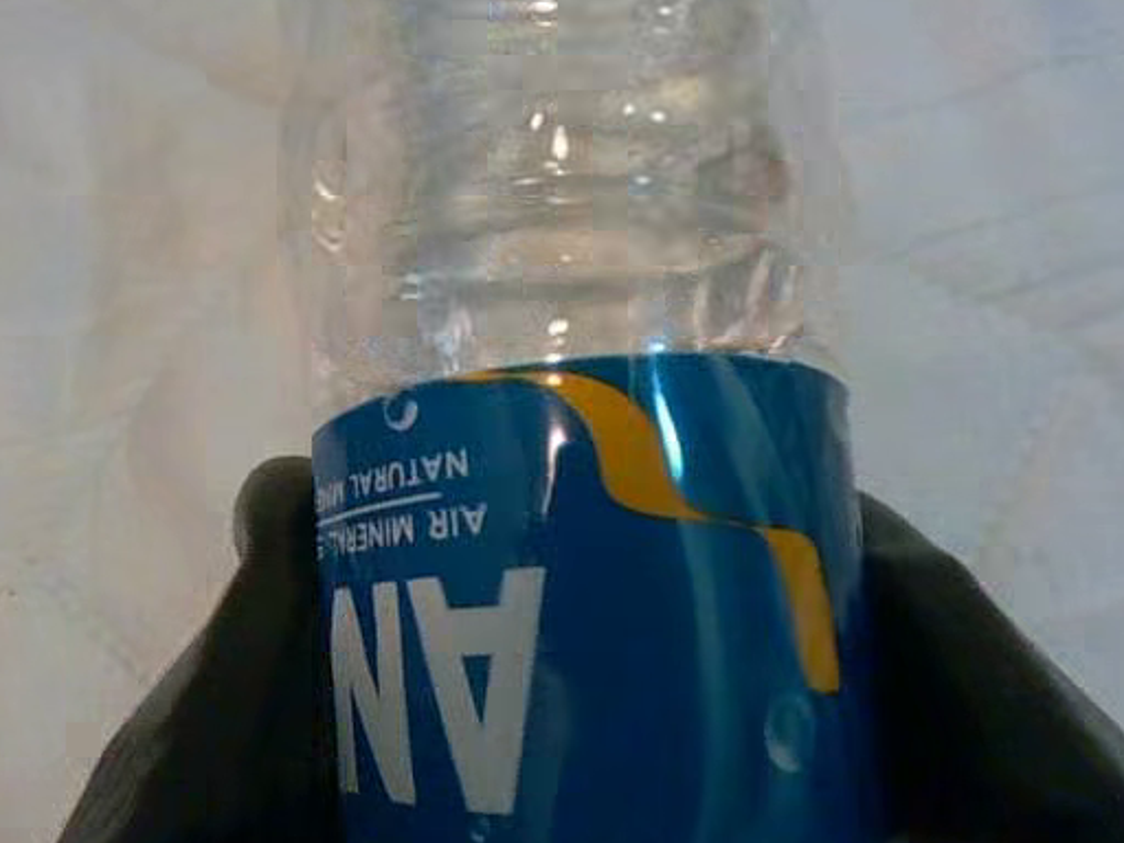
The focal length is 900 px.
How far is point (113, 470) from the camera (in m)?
0.134
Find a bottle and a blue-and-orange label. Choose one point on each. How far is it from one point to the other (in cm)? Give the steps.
Bottle: at (690, 721), depth ≈ 6.1 cm
Blue-and-orange label: at (591, 607), depth ≈ 6.2 cm
Offset in the image plane ≈ 1.0 cm
Depth offset = 6.2 - 6.1 = 0.1 cm
Total distance = √(offset in the image plane² + depth offset²) = √(1.0² + 0.1²) = 1.0 cm
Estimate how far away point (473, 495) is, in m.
0.066
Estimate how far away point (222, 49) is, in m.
0.158
